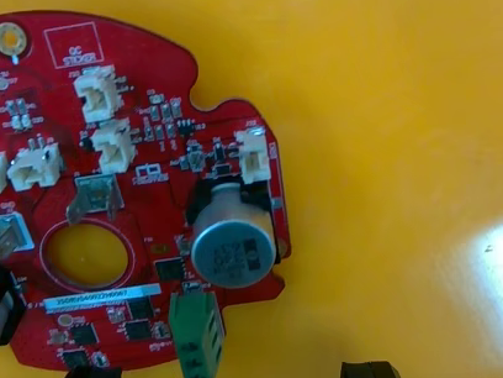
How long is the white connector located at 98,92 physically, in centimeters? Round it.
1 cm
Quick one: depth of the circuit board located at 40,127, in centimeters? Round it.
9 cm
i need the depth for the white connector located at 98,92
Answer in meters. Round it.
0.09 m
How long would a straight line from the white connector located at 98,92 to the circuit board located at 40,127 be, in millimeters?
17 mm
